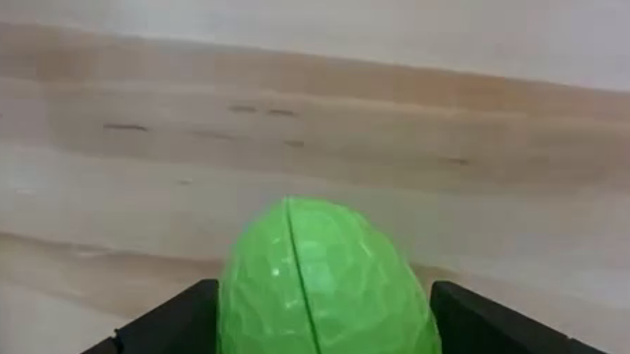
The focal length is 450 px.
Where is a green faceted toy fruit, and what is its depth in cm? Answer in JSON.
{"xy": [326, 331], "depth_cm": 7.8}
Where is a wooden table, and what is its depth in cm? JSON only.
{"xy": [395, 105], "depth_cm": 10.2}
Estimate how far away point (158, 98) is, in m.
0.117
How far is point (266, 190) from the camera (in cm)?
12.0
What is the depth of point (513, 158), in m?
0.100
